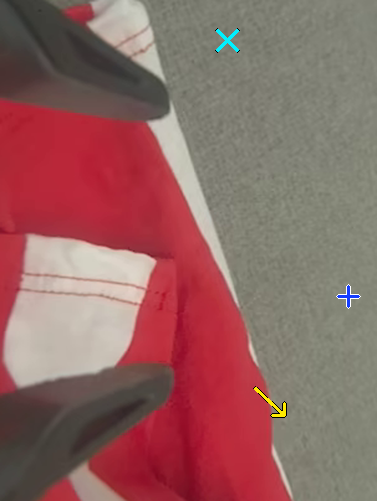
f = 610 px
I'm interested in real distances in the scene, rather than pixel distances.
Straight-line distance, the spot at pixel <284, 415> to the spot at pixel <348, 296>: 63 millimeters.
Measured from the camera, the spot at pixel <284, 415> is 272 millimeters away.
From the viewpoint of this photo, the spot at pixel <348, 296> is 286 millimeters away.
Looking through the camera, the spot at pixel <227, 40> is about 223 millimeters away.
